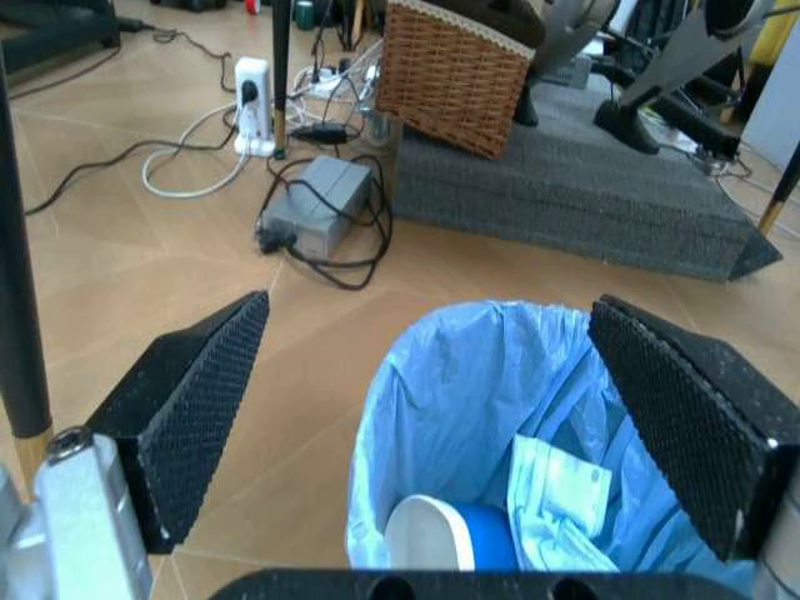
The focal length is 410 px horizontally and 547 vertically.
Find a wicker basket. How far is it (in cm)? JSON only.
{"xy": [451, 71], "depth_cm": 80.7}
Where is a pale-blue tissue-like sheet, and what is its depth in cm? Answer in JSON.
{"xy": [481, 374], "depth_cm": 31.2}
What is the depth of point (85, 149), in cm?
92.2
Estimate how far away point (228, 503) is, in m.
0.445
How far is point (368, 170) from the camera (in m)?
0.910
